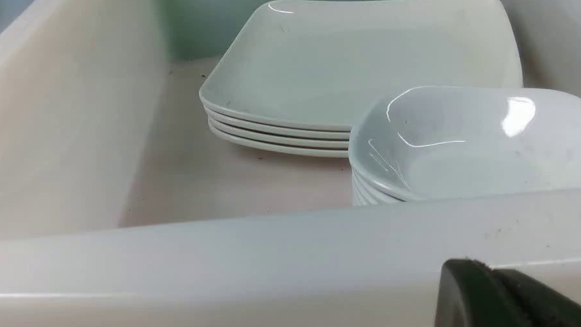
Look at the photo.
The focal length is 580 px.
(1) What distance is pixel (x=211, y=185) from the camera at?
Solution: ~419mm.
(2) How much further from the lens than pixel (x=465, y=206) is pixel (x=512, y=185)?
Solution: ~147mm.
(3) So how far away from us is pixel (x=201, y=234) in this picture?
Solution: ~154mm.
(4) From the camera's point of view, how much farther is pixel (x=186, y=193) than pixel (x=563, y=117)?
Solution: ~97mm.
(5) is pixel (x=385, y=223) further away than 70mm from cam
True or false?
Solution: True.
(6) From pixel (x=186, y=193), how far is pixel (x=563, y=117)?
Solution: ~243mm.
